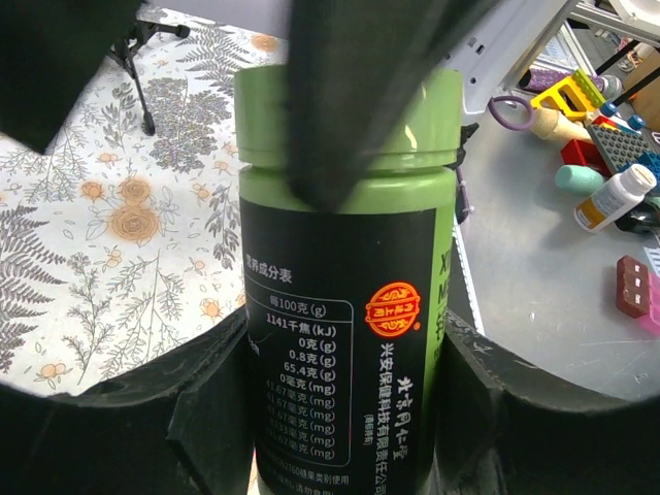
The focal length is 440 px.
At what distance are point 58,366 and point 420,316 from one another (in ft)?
1.199

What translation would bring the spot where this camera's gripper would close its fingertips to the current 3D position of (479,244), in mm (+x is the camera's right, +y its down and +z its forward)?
(188, -24, 415)

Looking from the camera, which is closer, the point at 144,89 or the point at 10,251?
the point at 10,251

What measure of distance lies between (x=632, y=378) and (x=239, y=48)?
2.224 ft

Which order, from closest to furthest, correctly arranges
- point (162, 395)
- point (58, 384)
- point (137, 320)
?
point (162, 395)
point (58, 384)
point (137, 320)

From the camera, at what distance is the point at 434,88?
8.0cm

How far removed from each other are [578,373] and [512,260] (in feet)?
0.511

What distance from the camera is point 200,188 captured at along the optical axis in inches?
19.37

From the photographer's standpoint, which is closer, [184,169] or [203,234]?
[203,234]

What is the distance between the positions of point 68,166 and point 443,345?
0.470 meters

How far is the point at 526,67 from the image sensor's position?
725 mm

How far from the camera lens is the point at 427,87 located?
0.256ft

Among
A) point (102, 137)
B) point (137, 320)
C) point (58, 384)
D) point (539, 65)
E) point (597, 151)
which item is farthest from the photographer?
point (539, 65)

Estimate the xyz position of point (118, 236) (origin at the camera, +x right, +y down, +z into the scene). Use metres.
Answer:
(-0.203, -0.010, 0.434)

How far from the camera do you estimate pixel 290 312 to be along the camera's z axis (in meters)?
0.091

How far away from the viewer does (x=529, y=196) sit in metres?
0.649

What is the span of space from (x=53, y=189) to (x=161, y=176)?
0.100 meters

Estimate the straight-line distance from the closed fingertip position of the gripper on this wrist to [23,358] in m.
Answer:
0.329

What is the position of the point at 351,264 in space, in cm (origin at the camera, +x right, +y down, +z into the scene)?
(0.4, 0.3, 8.5)

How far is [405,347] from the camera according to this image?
0.305 ft

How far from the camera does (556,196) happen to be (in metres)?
0.668

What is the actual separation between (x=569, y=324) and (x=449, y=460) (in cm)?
51.0

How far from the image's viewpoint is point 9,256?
0.396 meters

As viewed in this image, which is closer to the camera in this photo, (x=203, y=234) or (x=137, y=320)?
(x=137, y=320)

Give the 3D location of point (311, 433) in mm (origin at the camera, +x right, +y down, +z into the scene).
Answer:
(-4, 41, 97)

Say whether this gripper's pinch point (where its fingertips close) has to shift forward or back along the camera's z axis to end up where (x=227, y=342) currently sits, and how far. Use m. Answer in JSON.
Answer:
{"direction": "back", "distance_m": 0.047}

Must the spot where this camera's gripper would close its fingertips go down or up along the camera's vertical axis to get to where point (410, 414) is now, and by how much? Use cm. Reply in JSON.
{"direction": "down", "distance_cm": 1.8}
